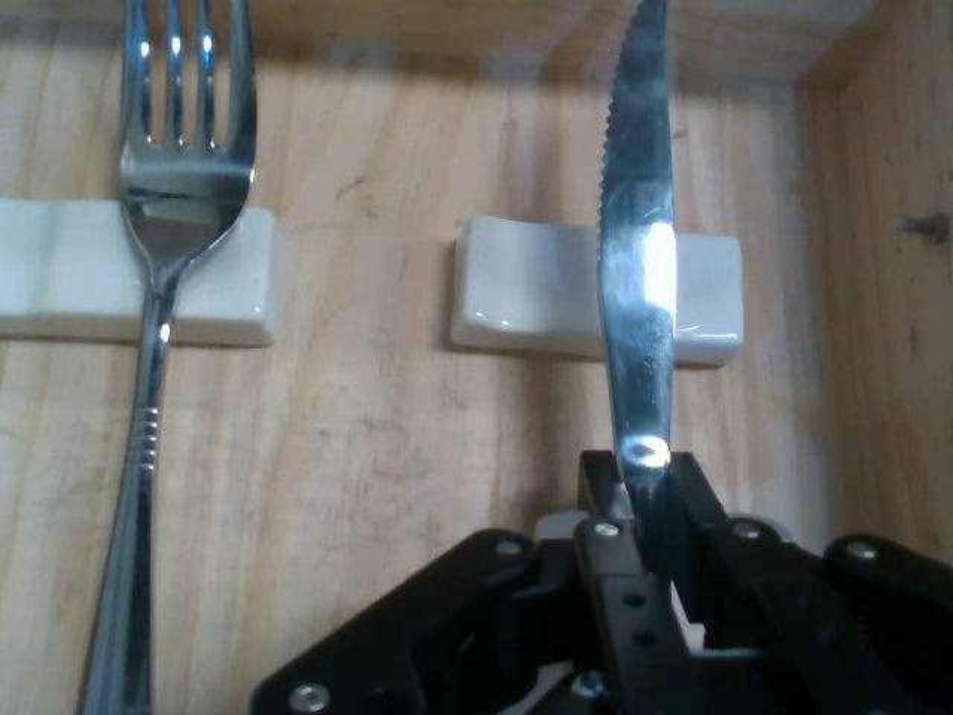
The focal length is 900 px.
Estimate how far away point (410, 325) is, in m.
0.241
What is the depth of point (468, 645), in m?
0.124
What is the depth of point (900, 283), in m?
0.232
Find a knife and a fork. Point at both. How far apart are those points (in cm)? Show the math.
Knife: pixel (636, 283), depth ≈ 17.7 cm
Fork: pixel (163, 298), depth ≈ 21.8 cm
Offset in the image plane ≈ 10.7 cm
Depth offset = 21.8 - 17.7 = 4.1 cm
Distance = √(offset in the image plane² + depth offset²) = √(10.7² + 4.1²) = 11.5 cm
